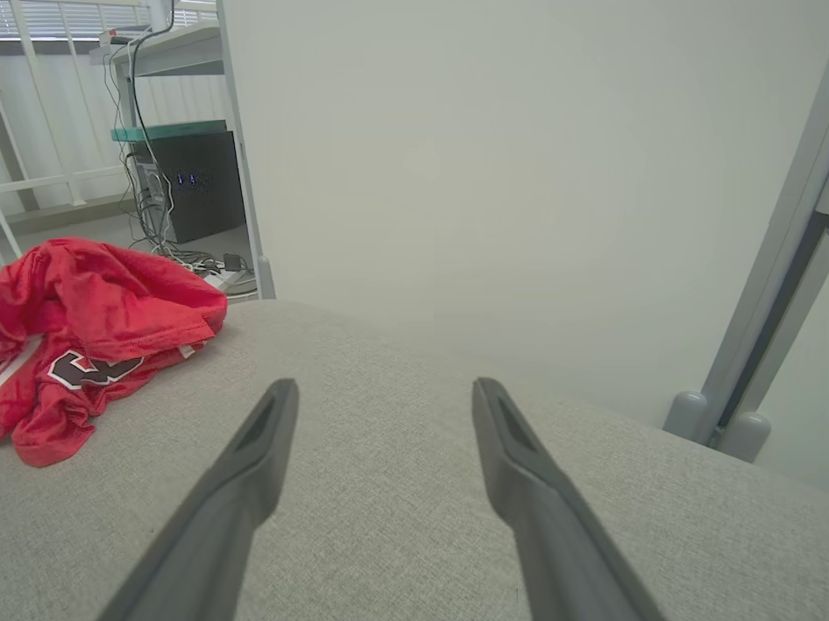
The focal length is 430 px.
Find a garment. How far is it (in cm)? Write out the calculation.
Location: (91, 314)
Edges: (11, 263), (122, 396)
Span in the image = √((122 − 11)² + (396 − 263)²) = 173 px
Physical span ≈ 13.8 cm
Distance from the camera = focal length × physical span / span in the image = 430 × 13.8 / 173 = 34.3 cm
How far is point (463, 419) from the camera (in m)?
0.340
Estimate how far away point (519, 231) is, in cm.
65.2
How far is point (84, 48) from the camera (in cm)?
233.5
